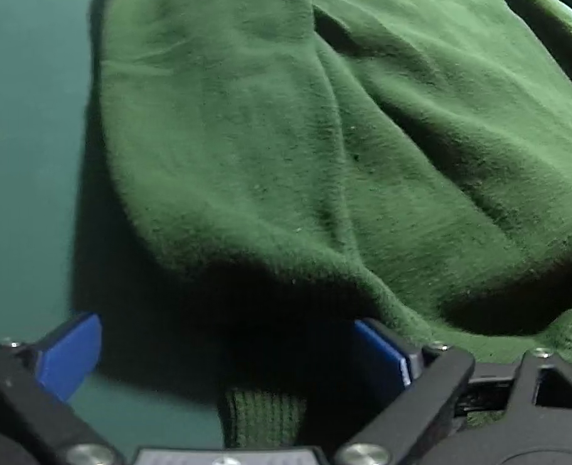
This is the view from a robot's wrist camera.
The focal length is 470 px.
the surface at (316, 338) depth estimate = 16.8 cm
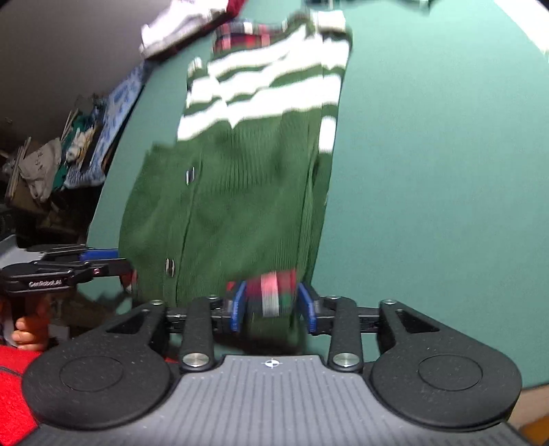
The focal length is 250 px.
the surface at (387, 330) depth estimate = 7.1 cm
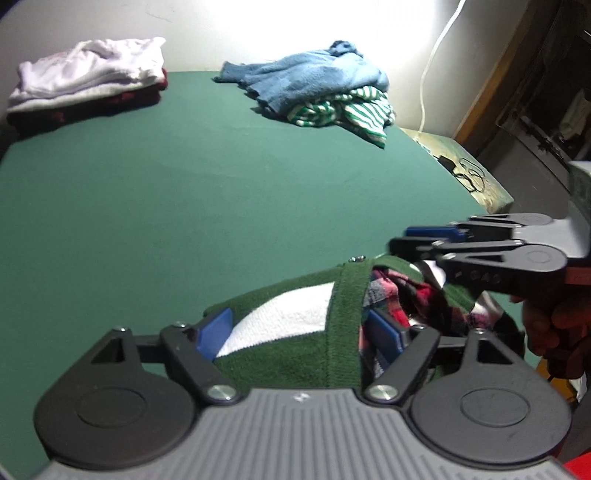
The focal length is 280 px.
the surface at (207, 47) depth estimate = 44.2 cm
